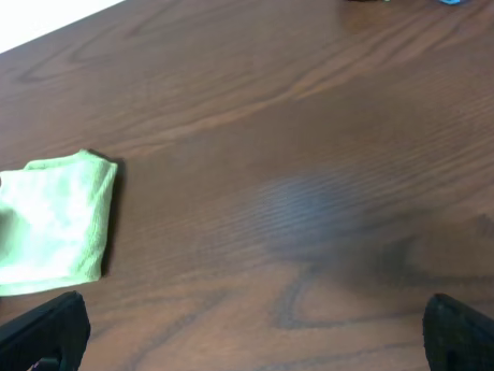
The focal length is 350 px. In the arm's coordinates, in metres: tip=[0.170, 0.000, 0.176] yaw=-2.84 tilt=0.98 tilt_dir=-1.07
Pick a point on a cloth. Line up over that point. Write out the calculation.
Cloth: at (32, 251)
Spot straight below the gripper: (323, 366)
Offset right in the picture ≈ -0.269 m
Offset up in the picture ≈ 0.101 m
Picture right, in the arm's axes = (cos(yaw), sin(yaw)) = (cos(-2.84), sin(-2.84)) = (-0.955, -0.297)
Picture up, in the arm's axes = (-sin(yaw), cos(yaw)) = (0.297, -0.955)
Move = offset right × picture right + offset up × picture up = -0.269 × (-0.955, -0.297) + 0.101 × (0.297, -0.955) = (0.287, -0.017) m
Goal = tip + move = (0.170, 0.000) + (0.287, -0.017) = (0.457, -0.017) m
Length of the move = √(0.287² + (-0.017)²) = 0.288 m
Lined up before the move (within 0.02 m)? 0.288 ≥ 0.02, so no
